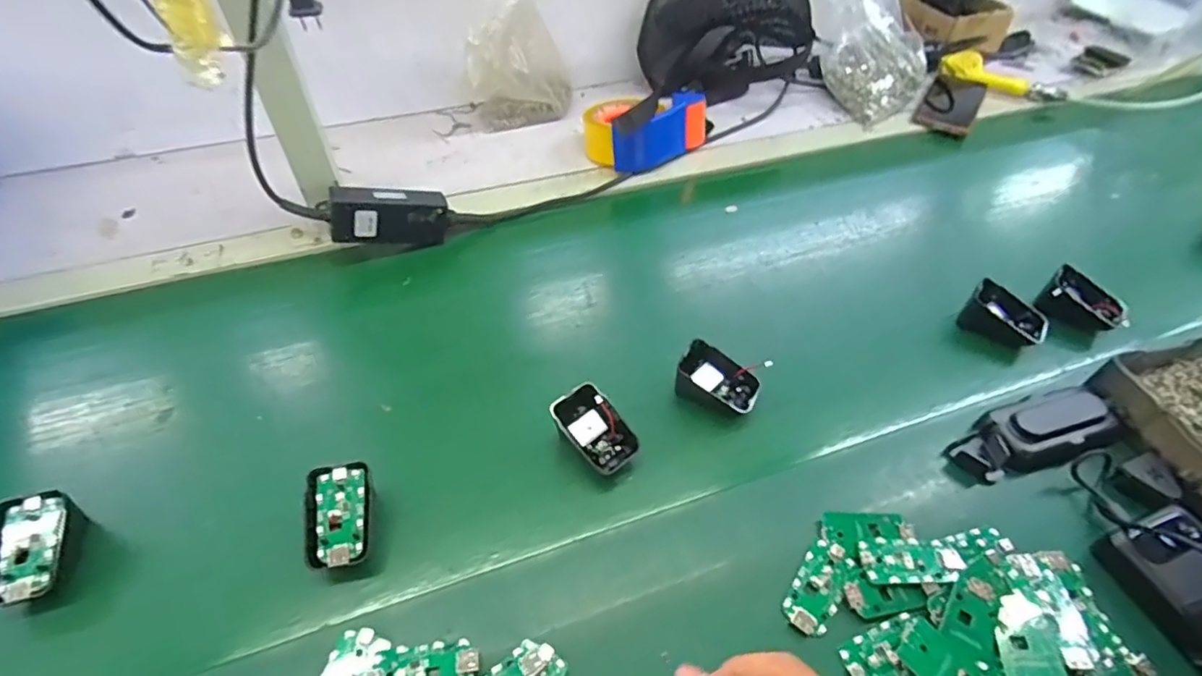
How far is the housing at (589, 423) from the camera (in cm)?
44.9
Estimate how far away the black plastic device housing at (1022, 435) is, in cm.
46.0
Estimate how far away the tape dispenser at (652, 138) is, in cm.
75.0
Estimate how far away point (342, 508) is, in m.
0.395
